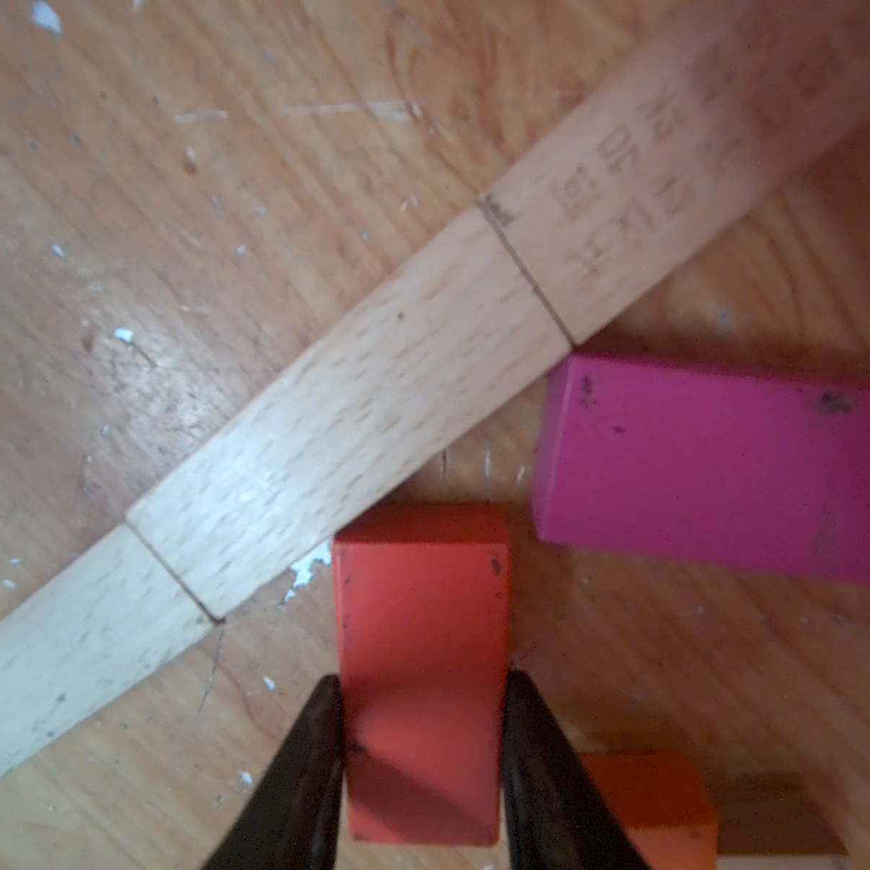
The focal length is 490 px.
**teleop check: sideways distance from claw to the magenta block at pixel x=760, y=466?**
0.049 metres right

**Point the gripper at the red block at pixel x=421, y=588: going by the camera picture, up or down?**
up

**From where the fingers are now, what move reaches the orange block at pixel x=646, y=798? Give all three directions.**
0.043 metres right / 0.017 metres down / 0.007 metres back

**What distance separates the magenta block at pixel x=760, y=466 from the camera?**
0.073 metres

